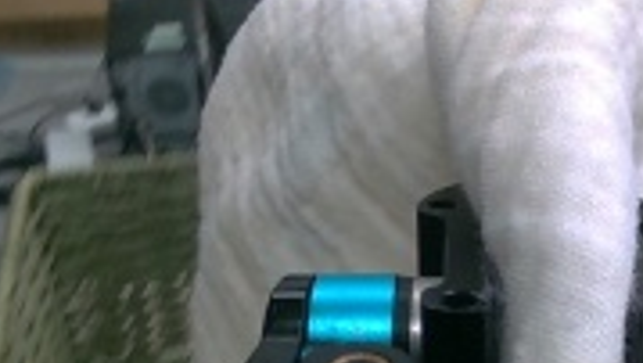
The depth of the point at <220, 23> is 170 cm.
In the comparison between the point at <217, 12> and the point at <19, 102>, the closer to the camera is the point at <217, 12>.
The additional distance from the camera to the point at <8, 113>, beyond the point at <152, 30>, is 53 cm.
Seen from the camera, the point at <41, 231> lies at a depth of 35 cm.
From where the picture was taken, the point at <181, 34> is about 159 cm away.
